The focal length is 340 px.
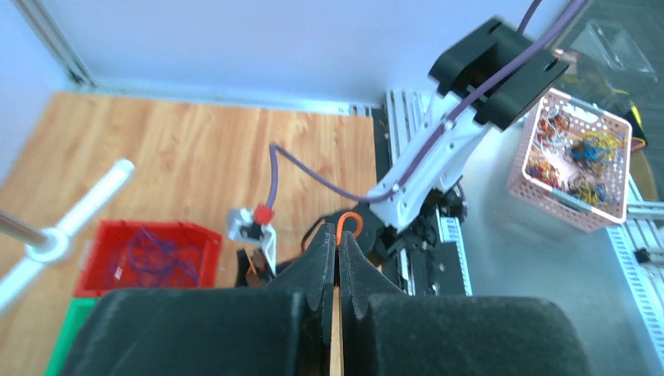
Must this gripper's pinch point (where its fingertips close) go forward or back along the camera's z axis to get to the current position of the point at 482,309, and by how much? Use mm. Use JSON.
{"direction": "back", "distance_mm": 116}

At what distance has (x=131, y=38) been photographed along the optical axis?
0.709 meters

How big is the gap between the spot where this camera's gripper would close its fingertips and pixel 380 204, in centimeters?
27.3

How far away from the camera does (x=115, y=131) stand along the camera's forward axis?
2.286ft

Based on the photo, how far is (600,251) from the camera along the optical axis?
696 mm

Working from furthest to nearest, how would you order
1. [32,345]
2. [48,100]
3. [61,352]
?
[48,100] > [32,345] > [61,352]

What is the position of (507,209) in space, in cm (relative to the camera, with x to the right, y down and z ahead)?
(36.2, 3.9, 72.1)

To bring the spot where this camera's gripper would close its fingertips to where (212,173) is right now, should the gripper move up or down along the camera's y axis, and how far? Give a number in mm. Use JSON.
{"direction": "up", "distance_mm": 55}

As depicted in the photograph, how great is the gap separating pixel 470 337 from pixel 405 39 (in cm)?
77.6

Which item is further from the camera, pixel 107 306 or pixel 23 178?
pixel 23 178

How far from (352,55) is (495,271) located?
0.543 m

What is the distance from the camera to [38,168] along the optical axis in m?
0.636

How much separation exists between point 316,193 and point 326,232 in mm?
551

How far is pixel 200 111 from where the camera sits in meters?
0.748

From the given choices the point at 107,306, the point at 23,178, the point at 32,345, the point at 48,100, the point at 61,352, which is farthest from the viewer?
the point at 48,100

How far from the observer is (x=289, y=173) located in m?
0.698

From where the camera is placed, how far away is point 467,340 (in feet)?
0.104

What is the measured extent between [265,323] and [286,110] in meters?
0.782

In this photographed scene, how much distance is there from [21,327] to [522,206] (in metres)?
0.927

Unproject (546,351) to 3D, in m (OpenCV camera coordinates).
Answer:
(0.019, 0.015, 0.031)

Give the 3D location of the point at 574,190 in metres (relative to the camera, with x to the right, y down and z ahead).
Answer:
(0.498, -0.002, 0.704)

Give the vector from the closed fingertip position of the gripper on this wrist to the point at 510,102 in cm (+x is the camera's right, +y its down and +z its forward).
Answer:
(15.1, -9.6, 14.3)

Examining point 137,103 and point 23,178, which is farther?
point 137,103

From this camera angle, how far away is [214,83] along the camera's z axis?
2.703ft

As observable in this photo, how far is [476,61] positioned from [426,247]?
0.395 metres

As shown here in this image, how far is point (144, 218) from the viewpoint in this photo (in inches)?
24.27

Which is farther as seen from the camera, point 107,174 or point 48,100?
point 48,100
